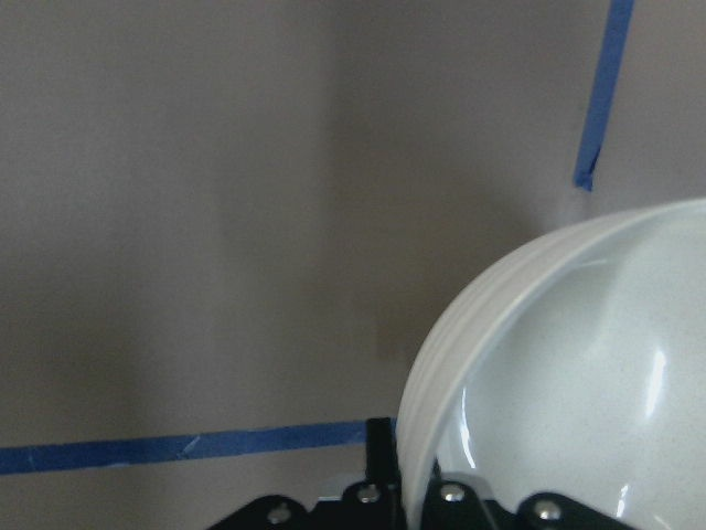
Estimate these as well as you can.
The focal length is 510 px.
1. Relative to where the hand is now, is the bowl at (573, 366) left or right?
Horizontally, the bowl at (573, 366) is offset from the gripper to the right.
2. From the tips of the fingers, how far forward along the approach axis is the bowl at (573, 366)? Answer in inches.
Only counting the approach direction, the bowl at (573, 366) is forward of the fingertip plane by 1.4 in.
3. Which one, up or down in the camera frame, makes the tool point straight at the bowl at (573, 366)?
In image space, the end effector points at the bowl at (573, 366) after moving up.
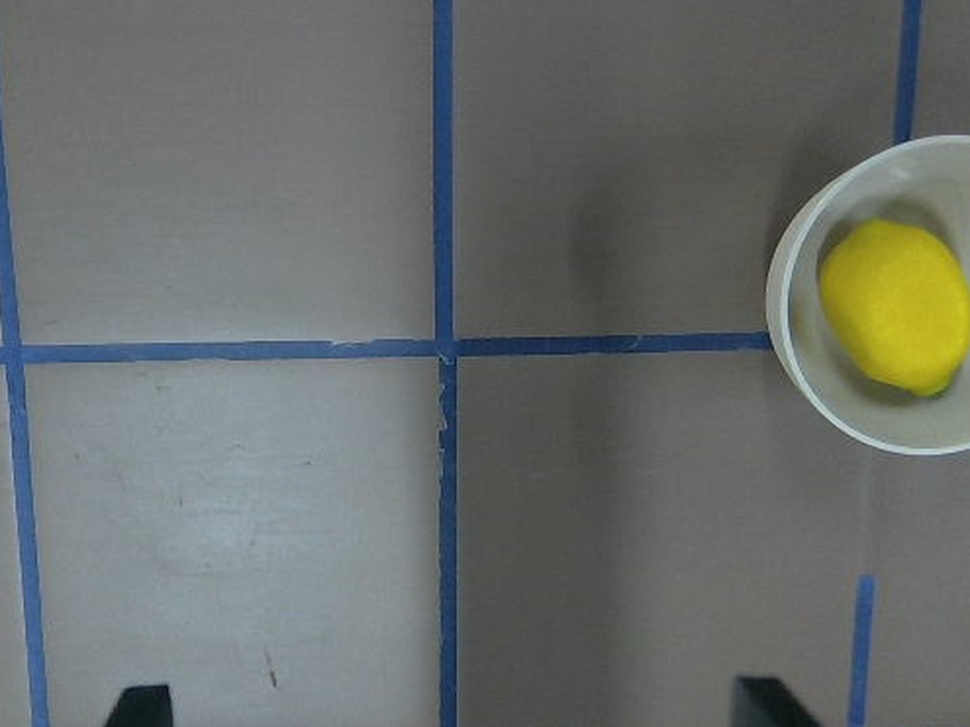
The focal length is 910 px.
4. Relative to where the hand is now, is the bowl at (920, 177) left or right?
Horizontally, the bowl at (920, 177) is offset from the gripper to the right.
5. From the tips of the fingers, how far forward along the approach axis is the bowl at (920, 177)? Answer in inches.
Only counting the approach direction, the bowl at (920, 177) is forward of the fingertip plane by 12.4 in.
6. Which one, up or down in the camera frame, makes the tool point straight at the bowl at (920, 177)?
In image space, the end effector points at the bowl at (920, 177) after moving up.
